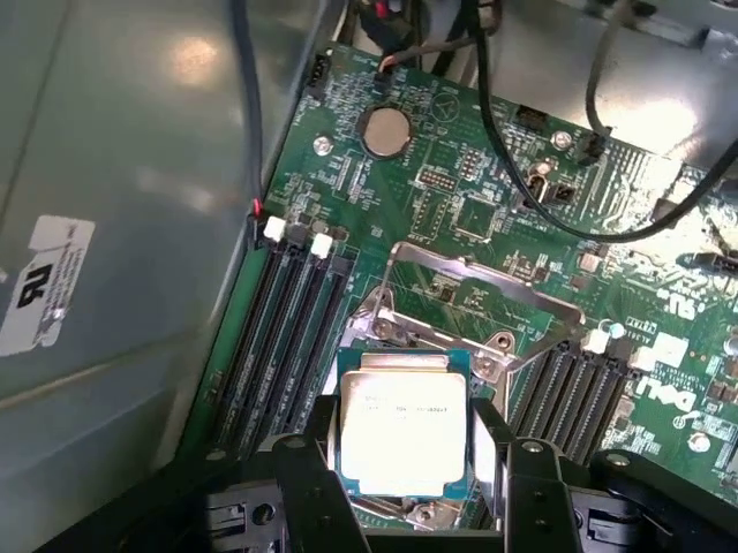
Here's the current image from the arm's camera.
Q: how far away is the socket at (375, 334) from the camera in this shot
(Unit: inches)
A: 7.6 inches
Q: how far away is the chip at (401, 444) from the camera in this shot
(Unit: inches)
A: 5.5 inches
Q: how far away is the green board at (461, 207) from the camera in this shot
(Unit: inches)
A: 7.7 inches
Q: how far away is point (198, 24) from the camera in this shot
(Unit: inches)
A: 4.5 inches
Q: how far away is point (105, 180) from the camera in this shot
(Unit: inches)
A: 4.0 inches
